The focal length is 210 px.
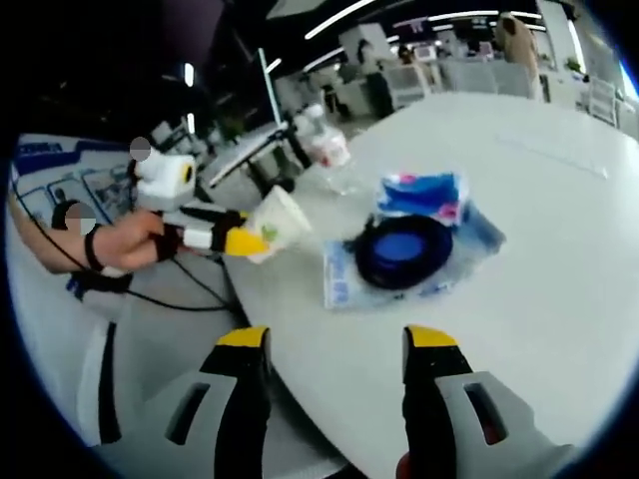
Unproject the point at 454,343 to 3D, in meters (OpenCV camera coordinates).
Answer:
(0.058, 0.050, 0.075)

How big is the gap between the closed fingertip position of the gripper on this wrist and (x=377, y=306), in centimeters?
9.5

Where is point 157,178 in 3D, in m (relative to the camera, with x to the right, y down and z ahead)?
(-0.192, -0.063, 0.174)

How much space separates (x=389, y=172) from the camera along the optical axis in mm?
398

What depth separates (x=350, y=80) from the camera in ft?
10.810

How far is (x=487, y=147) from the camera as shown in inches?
12.76

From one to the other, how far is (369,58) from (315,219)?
3.482m

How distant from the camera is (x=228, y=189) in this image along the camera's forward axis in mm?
1509

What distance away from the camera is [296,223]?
23.3 cm

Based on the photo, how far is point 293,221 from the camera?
0.758ft

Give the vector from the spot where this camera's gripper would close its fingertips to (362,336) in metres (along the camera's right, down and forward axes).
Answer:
(0.023, 0.047, 0.065)

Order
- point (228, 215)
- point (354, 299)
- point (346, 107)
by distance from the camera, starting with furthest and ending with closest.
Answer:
point (346, 107) → point (228, 215) → point (354, 299)

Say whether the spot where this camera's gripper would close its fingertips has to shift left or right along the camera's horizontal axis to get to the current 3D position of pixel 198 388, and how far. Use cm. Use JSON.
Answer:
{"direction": "left", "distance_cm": 5.7}

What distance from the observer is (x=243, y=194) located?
1.580m

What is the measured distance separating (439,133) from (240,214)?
49.7cm

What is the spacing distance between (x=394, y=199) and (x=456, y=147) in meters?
0.232

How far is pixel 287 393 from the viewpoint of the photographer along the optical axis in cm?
17.7

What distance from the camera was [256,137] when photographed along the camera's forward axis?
526 mm

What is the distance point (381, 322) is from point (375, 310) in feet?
0.052

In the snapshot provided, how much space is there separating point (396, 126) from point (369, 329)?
617 millimetres

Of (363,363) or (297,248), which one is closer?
(363,363)

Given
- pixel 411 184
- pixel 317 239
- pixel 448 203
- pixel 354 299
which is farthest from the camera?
pixel 317 239

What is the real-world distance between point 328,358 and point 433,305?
4.63 inches

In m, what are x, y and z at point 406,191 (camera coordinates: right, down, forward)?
(0.111, -0.062, 0.285)

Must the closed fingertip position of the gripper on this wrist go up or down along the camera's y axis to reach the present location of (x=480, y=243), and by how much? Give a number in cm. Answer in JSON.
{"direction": "up", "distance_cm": 4.5}

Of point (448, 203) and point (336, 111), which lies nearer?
point (448, 203)

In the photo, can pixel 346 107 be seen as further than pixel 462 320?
Yes
